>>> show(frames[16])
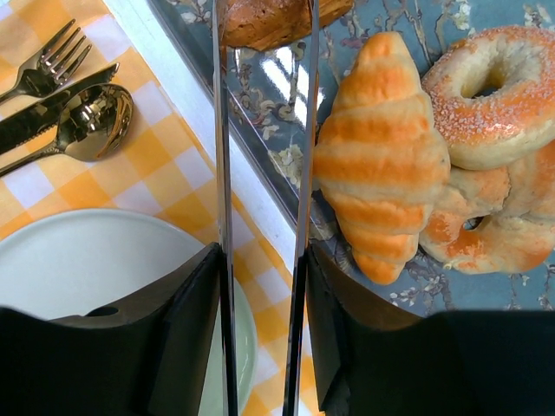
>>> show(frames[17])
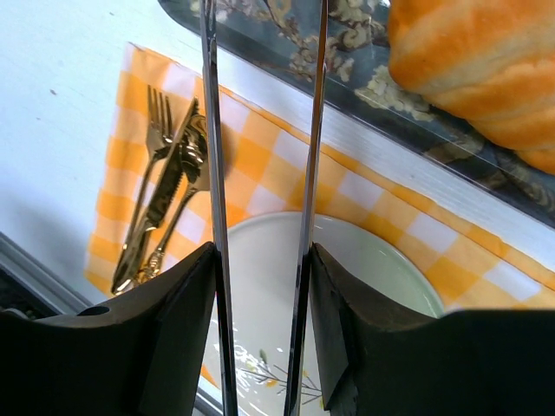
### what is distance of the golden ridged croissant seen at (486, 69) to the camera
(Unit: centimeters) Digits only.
12.5

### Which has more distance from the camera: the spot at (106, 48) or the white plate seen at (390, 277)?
spot at (106, 48)

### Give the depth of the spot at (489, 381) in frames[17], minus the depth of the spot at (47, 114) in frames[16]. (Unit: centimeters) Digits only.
-19.4

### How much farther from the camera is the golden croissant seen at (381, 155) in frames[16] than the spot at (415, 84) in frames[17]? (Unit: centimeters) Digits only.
2.8

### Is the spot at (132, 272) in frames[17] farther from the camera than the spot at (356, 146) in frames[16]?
Yes

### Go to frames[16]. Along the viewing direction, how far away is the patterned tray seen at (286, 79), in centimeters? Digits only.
23.4

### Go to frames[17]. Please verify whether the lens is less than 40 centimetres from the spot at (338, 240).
Yes

